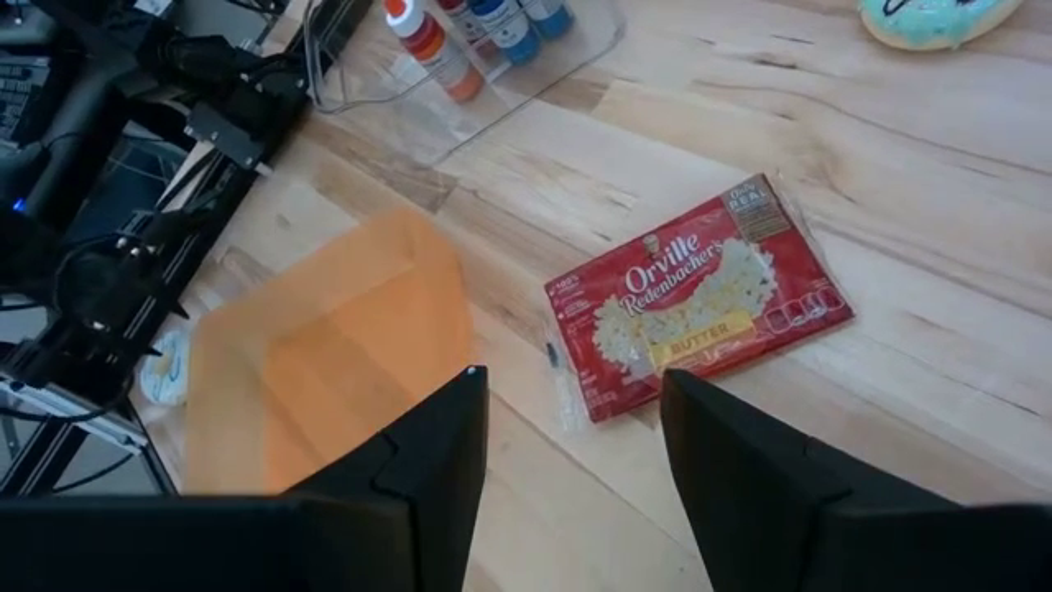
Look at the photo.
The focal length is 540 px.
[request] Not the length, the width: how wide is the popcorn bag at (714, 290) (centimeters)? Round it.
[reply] 10 cm
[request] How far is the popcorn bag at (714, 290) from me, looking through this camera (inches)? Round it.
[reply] 13 in
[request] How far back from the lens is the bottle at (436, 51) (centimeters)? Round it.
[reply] 45 cm
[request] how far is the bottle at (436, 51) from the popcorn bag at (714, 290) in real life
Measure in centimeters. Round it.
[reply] 31 cm
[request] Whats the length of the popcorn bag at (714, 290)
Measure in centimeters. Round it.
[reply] 16 cm
